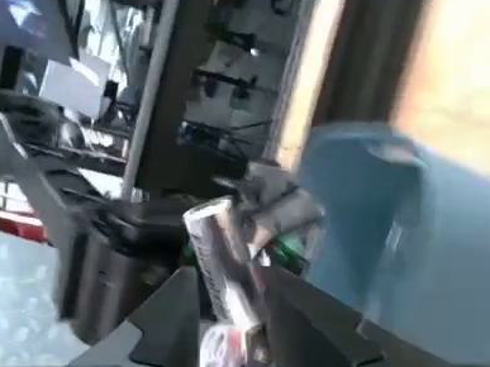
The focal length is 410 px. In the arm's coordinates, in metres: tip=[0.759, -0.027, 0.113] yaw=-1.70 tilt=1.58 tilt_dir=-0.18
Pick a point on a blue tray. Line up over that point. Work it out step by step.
Blue tray: pixel (443, 263)
Where the gripper would land: (459, 335)
Offset right in the image ≈ 0.019 m (measured parallel to the ground, though from here the point appears left of the landing spot)
Offset up in the image ≈ 0.000 m
Image right, in the arm's axes = (cos(yaw), sin(yaw)) = (cos(-1.70), sin(-1.70)) = (-0.129, -0.992)
Image up, in the arm's axes = (-sin(yaw), cos(yaw)) = (0.992, -0.129)
Move = offset right × image right + offset up × image up = 0.019 × (-0.129, -0.992) + 0.000 × (0.992, -0.129) = (-0.002, -0.019) m
Target = tip + move = (0.759, -0.027) + (-0.002, -0.019) = (0.757, -0.046) m
Distance to move = √((-0.002)² + (-0.019)²) = 0.019 m
Lined up already (within 0.02 m)? 0.019 < 0.02, so yes
